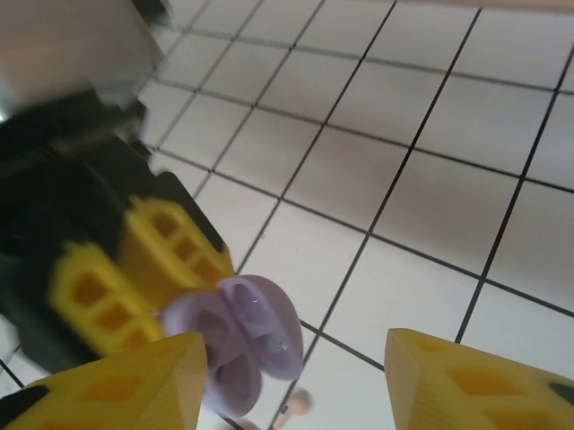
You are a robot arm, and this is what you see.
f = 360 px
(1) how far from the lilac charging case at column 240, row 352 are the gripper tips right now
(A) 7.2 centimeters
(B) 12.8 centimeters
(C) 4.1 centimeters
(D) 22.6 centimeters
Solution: C
